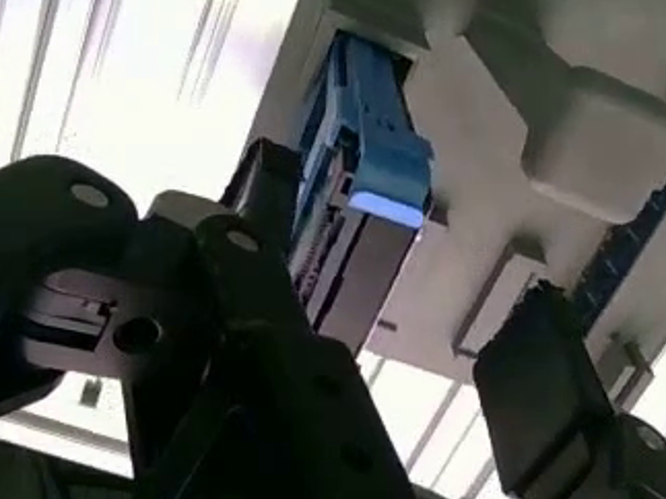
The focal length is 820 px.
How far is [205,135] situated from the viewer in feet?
1.115

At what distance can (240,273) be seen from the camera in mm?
106

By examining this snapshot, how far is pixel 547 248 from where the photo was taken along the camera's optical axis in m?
0.352

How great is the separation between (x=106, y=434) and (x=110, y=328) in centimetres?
32.7

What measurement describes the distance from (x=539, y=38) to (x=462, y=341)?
0.433 ft

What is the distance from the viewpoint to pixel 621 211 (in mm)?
194

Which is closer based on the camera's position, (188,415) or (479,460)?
(188,415)

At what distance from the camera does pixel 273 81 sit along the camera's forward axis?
327mm

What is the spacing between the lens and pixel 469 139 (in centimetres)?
33.1

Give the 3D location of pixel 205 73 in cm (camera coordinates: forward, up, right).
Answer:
(32.9, 6.9, -5.0)

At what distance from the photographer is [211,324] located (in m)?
0.100

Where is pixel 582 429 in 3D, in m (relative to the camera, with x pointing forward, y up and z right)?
(0.121, -0.027, 0.038)

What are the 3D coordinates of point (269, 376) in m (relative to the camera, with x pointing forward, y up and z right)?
(0.085, -0.013, -0.007)

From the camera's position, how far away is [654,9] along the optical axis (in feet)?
1.020

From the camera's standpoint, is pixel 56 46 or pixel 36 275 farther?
pixel 56 46

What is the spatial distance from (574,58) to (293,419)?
27.3 cm

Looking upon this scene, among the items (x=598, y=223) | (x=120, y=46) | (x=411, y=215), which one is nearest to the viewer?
(x=411, y=215)

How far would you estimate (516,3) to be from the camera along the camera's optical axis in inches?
12.22

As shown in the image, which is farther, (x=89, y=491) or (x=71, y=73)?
(x=89, y=491)

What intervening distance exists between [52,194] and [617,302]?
31.0cm

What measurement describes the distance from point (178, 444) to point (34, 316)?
0.023m

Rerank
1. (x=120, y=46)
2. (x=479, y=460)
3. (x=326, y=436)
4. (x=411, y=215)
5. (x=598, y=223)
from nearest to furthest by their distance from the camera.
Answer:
1. (x=326, y=436)
2. (x=411, y=215)
3. (x=120, y=46)
4. (x=598, y=223)
5. (x=479, y=460)

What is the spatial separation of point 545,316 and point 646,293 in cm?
24.2
